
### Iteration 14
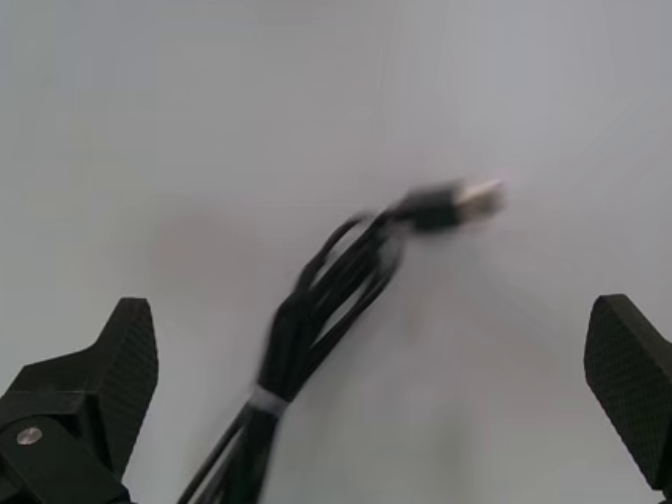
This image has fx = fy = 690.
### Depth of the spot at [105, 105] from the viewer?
10.1 in.


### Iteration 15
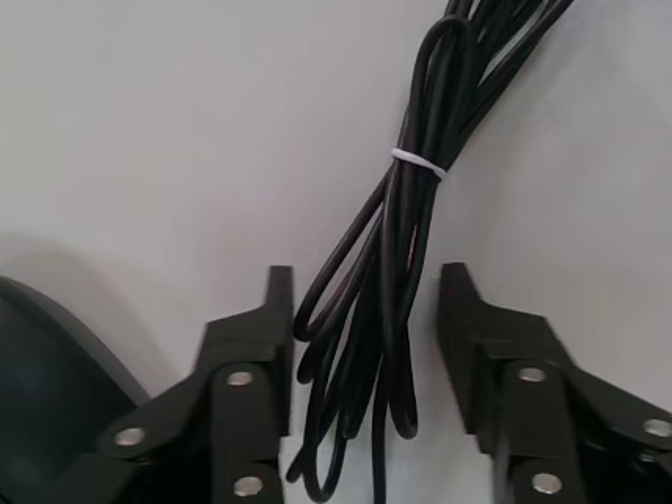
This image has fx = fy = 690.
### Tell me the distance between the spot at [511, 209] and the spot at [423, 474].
2.9 in.

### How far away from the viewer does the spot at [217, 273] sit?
7.5 in.

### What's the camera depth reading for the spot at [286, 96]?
7.3 in.


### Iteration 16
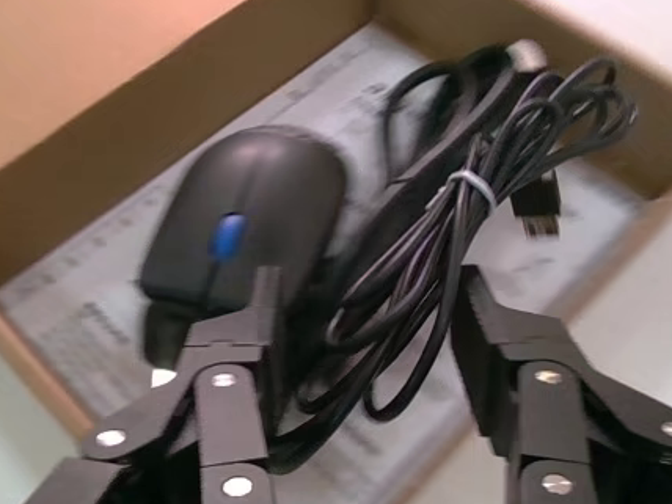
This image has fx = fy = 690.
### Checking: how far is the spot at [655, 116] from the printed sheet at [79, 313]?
9.5 in.

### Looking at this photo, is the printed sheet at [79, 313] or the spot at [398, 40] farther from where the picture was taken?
The spot at [398, 40].

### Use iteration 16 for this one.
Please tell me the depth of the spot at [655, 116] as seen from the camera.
10.7 in.

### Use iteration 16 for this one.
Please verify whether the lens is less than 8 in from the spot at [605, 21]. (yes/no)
No.

